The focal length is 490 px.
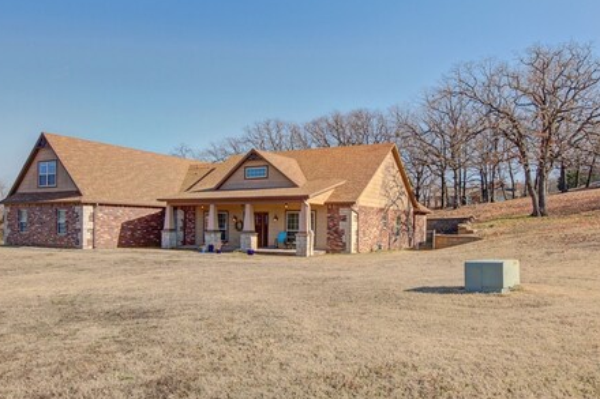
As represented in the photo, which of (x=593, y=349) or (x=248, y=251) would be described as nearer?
(x=593, y=349)

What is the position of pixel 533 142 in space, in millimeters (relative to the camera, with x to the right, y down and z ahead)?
(13621, -3308, 29224)

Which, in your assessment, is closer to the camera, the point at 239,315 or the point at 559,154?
the point at 239,315

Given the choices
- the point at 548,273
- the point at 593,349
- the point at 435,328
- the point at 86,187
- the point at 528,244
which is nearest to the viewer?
the point at 593,349

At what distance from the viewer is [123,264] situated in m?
17.9

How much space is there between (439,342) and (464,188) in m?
47.7

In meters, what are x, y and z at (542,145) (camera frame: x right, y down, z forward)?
(13.81, -3.09, 28.64)

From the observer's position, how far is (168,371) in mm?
5424

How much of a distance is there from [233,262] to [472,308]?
1158 cm

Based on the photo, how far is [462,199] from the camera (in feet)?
172

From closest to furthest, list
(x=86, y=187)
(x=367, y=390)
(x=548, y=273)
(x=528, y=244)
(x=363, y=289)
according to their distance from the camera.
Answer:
(x=367, y=390), (x=363, y=289), (x=548, y=273), (x=528, y=244), (x=86, y=187)

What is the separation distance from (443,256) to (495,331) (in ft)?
39.6

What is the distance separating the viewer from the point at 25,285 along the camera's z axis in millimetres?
12879

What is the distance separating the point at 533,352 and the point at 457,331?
1251 mm

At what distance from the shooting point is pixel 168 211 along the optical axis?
26924mm

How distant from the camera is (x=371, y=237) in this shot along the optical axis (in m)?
25.3

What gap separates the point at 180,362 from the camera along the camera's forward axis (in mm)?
5696

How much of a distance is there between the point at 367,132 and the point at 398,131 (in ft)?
20.3

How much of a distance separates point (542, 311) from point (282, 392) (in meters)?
5.55

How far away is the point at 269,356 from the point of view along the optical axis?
593 cm

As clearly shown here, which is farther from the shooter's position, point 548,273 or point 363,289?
point 548,273

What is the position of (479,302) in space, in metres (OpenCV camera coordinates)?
(3.33, 1.93, 9.17)

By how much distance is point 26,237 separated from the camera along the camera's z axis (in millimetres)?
27619
